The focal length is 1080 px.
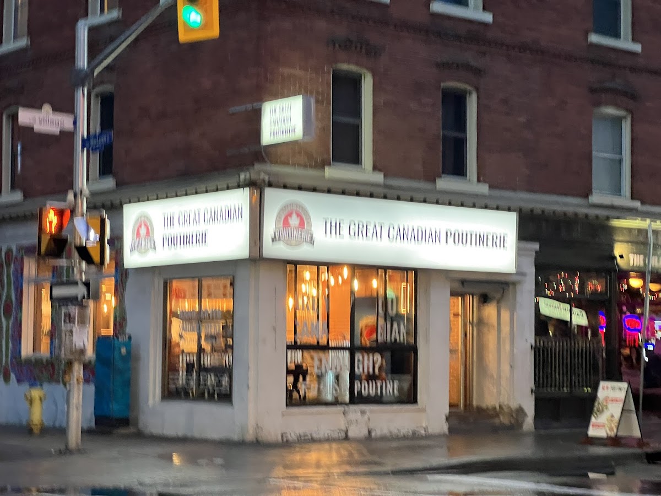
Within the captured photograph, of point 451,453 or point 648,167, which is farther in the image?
point 648,167

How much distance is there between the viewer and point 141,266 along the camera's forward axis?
18359 millimetres

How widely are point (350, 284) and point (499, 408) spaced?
13.0ft

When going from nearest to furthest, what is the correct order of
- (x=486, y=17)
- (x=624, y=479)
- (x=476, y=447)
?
(x=624, y=479), (x=476, y=447), (x=486, y=17)

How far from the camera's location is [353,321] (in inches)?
712

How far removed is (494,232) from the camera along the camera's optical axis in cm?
1909

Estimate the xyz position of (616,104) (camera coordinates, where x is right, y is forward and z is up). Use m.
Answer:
(5.60, 21.12, 2.80)

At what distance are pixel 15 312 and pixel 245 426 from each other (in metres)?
6.88

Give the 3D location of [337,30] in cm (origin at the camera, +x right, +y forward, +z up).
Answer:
(12, 1803, 364)

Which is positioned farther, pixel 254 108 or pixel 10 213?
pixel 10 213

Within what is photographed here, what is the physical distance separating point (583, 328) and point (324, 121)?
266 inches

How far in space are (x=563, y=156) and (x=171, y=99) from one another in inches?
295

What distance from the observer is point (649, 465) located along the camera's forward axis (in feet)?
52.0

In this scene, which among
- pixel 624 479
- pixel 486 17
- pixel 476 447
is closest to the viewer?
pixel 624 479

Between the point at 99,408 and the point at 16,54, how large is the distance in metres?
7.87

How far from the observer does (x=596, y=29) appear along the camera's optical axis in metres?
21.5

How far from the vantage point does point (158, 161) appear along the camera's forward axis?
61.5 ft

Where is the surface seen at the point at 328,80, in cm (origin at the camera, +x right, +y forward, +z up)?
(-3, 1792, 279)

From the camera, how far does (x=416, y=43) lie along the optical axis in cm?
1889

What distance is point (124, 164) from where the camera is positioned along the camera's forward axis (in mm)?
19438

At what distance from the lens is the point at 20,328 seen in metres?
21.2

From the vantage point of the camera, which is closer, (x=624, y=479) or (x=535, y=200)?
(x=624, y=479)

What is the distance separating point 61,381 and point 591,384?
1004 centimetres
